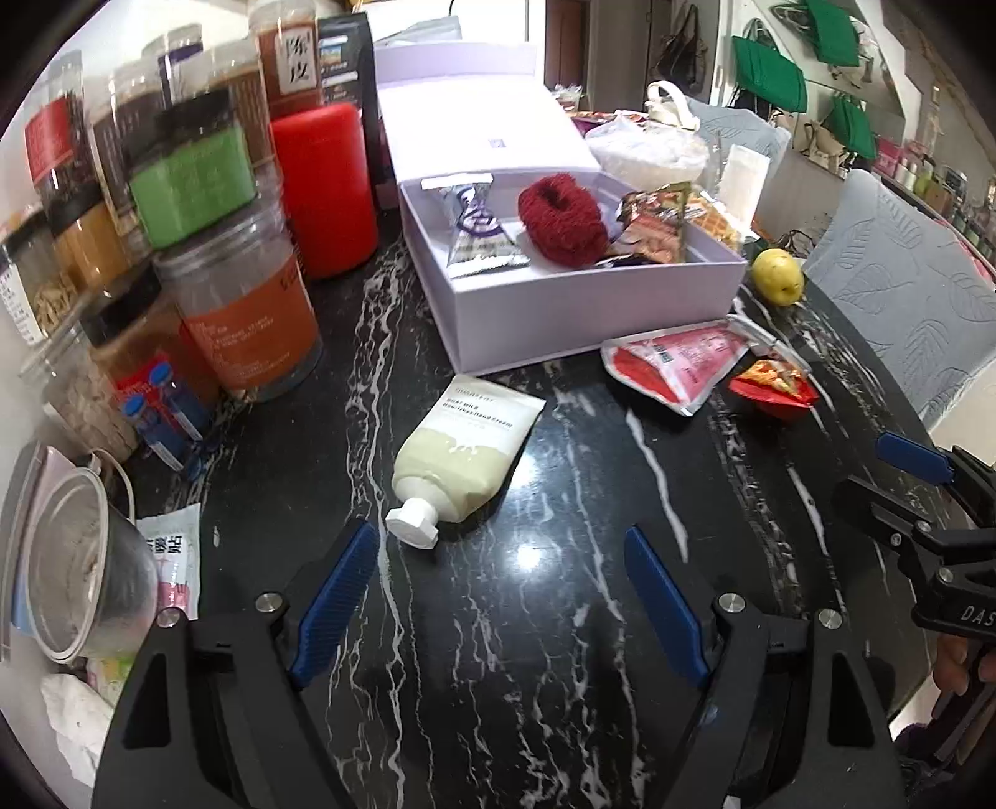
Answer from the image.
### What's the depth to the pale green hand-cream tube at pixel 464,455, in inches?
around 7 in

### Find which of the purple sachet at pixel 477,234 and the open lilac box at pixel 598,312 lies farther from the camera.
the purple sachet

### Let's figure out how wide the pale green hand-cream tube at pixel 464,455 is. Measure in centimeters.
around 5 cm

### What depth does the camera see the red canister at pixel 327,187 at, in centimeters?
around 24 cm

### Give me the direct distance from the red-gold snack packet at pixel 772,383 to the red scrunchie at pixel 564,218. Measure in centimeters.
around 19 cm

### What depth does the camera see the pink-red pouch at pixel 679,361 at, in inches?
around 9 in

